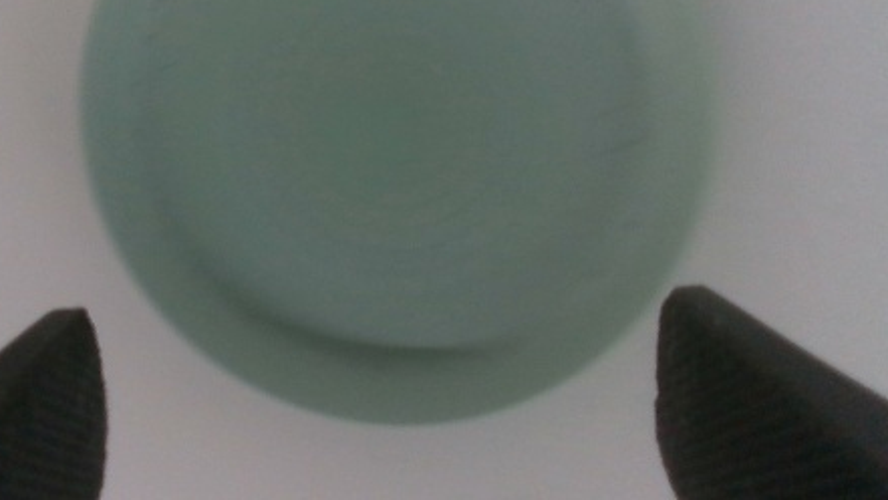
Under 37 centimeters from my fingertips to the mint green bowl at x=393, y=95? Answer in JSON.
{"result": true}

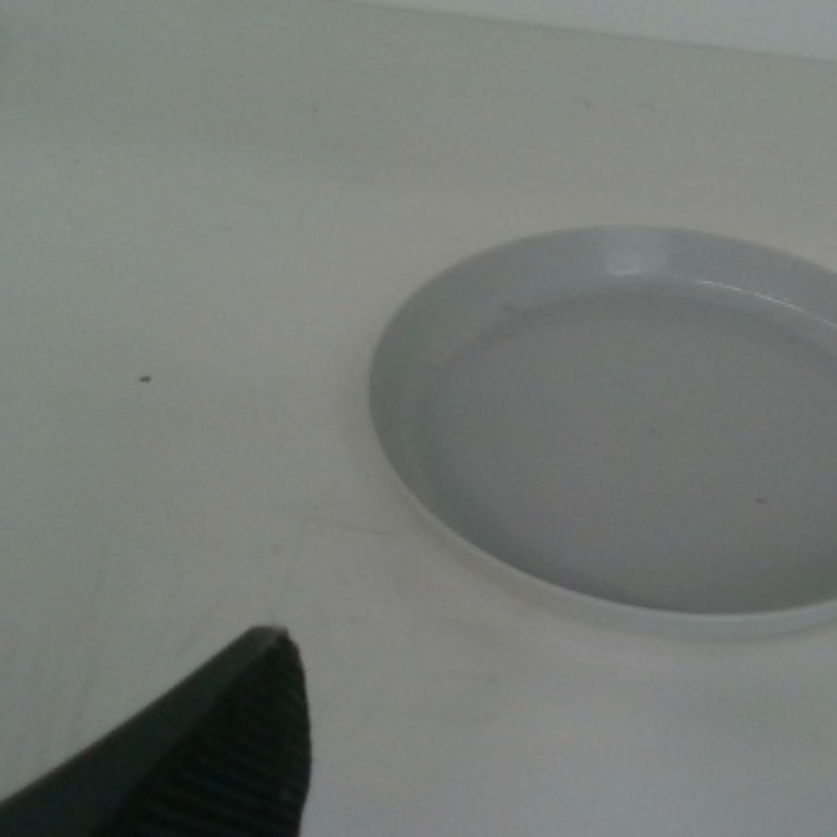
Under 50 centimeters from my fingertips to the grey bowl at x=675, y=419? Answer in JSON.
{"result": true}

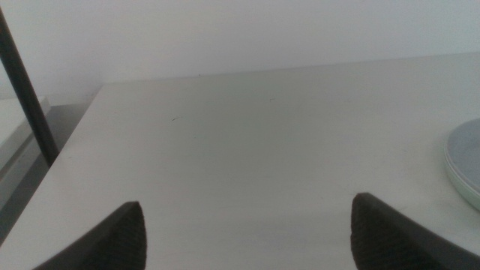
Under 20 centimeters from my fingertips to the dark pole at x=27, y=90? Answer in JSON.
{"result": false}

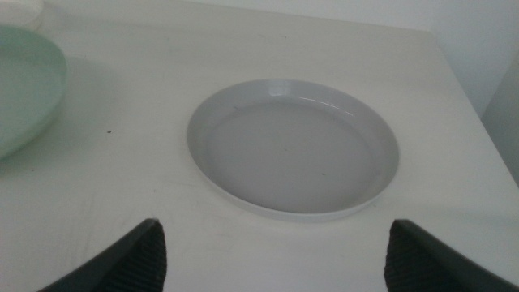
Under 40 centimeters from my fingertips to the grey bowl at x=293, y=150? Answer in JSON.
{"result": true}

